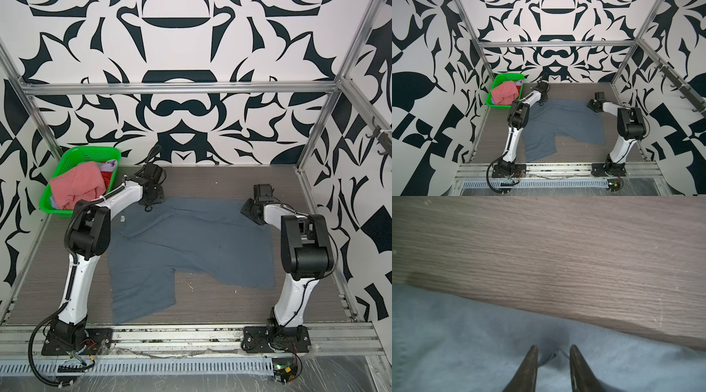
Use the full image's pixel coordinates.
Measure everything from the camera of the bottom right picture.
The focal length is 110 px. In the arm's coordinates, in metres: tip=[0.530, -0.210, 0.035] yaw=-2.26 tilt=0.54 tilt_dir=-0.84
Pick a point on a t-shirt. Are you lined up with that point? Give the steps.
T-shirt: at (460, 348)
Going straight down, the gripper lands at: (550, 347)
Gap right in the image ≈ -0.079 m
Gap up in the image ≈ 0.003 m
Image right, in the arm's axes = (cos(yaw), sin(yaw)) = (cos(-2.26), sin(-2.26)) = (-0.636, -0.772)
Image up, in the arm's axes = (-sin(yaw), cos(yaw)) = (0.772, -0.636)
Move = gap right * image right + gap up * image up = -0.079 * (-0.636, -0.772) + 0.003 * (0.772, -0.636) = (0.053, 0.059) m
Target = tip + move = (0.530, -0.210) + (0.053, 0.059) = (0.583, -0.151) m
Length of the move = sqrt(0.053^2 + 0.059^2) = 0.079 m
Lined up (within 0.02 m)? 0.079 >= 0.02, so no
